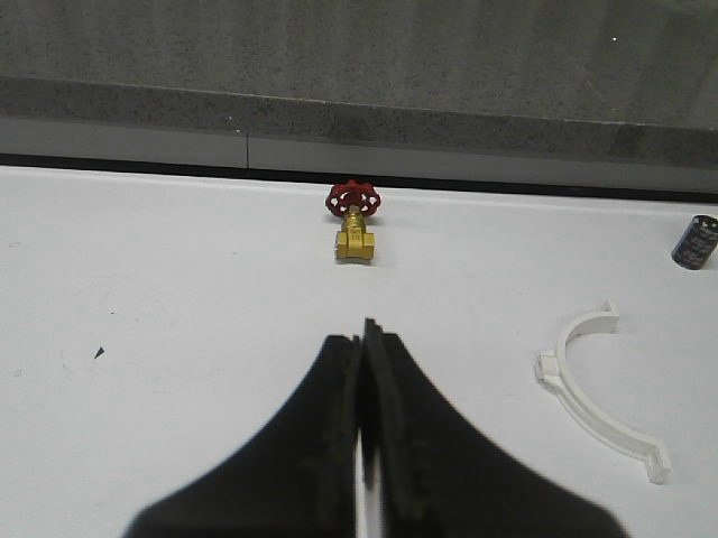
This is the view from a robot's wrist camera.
Query: What's the depth to the spot at (187,243)? A rough figure will do.
Result: 19 inches
Query: How far does the spot at (178,75) lie from the point of view of this shot? A rough figure will do.
Result: 21 inches
Query: Depth estimate for the spot at (83,247), please. A rough figure will do.
Result: 19 inches
Query: Compute the depth of the spot at (524,122) in camera coordinates. A rough figure will do.
Result: 21 inches
Query: Which is closer to where the photo was taken from, the spot at (589,267) or the spot at (313,504)?
Result: the spot at (313,504)
Query: Between the spot at (313,504) and the spot at (589,267), how far is it? A rough figure will do.
Result: 20 inches
